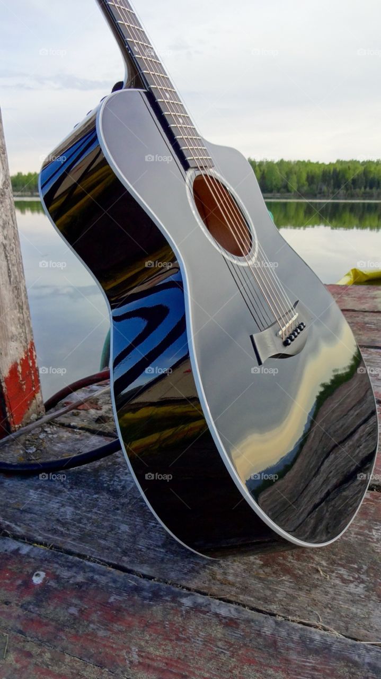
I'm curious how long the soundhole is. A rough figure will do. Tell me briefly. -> 105 millimeters end to end.
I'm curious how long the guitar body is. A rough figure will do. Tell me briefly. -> 446 millimeters end to end.
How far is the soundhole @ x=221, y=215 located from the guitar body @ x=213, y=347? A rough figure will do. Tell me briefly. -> Roughly 210 millimeters.
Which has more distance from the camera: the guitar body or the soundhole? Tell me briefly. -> It's the soundhole.
